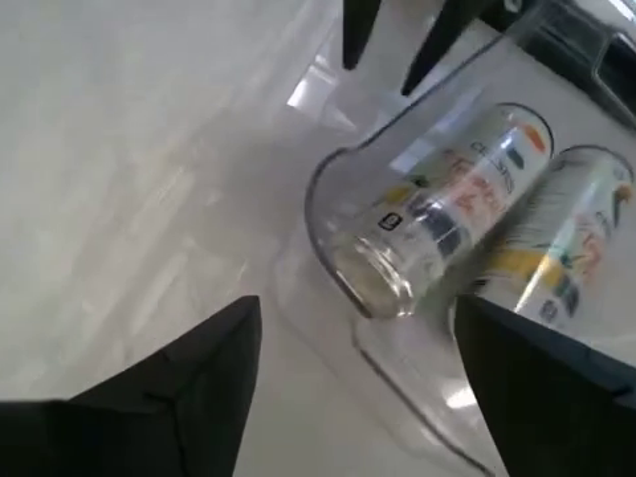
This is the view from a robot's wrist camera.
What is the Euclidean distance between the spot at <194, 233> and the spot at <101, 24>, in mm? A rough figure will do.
Around 141 mm

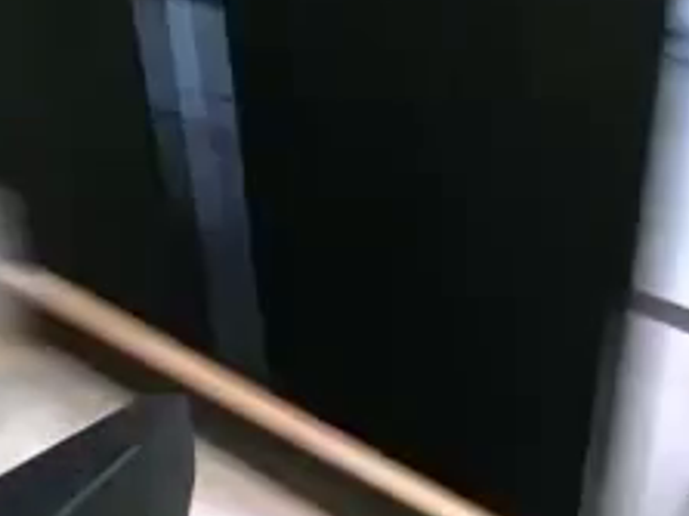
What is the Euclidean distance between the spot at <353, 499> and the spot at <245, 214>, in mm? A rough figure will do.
Around 760 mm

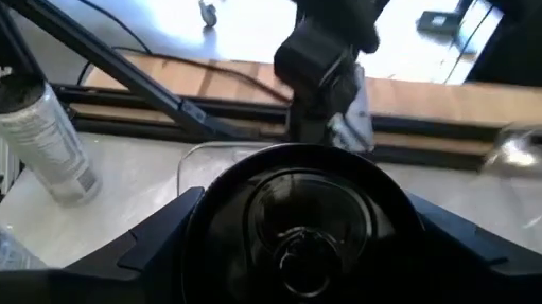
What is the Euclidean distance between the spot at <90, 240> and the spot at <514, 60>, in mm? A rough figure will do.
Around 743 mm

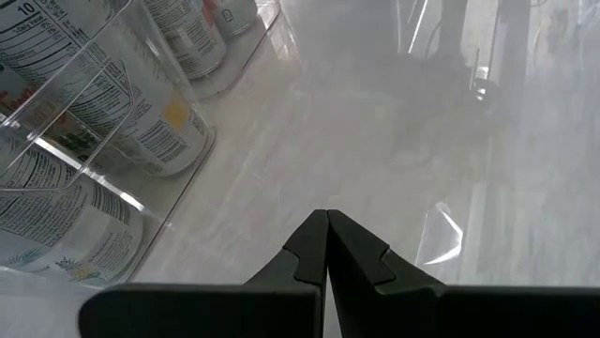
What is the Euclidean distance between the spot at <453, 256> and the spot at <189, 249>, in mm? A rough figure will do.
Around 151 mm

